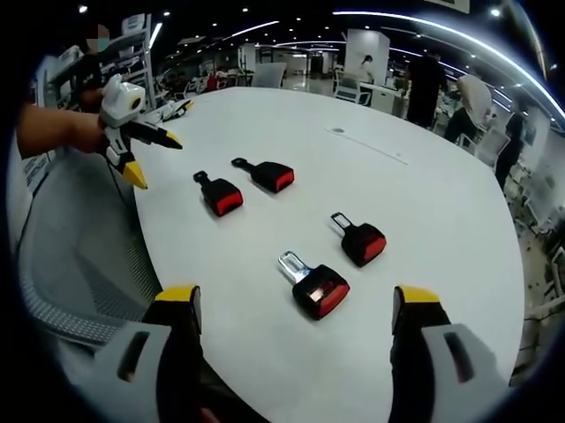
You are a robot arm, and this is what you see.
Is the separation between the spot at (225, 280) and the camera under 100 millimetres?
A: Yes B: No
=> B
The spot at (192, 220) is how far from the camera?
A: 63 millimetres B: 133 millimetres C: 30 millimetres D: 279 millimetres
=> D
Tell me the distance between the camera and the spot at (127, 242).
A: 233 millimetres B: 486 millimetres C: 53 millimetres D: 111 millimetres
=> A
